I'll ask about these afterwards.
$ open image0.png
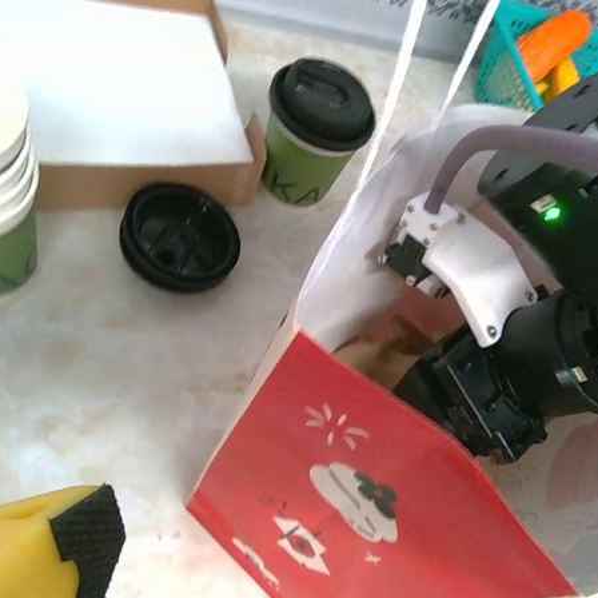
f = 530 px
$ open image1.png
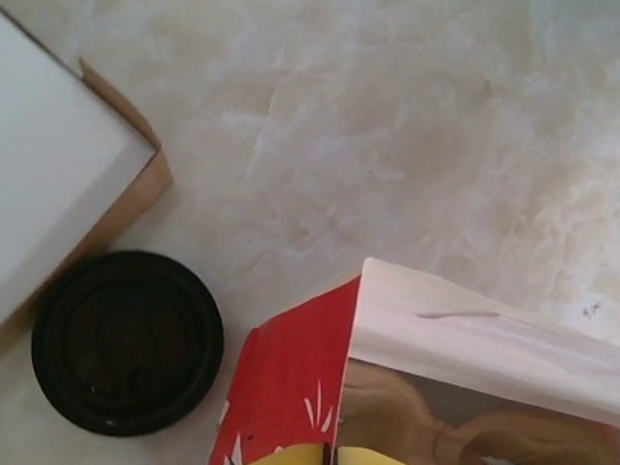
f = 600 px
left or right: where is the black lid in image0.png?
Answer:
left
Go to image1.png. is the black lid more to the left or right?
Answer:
left
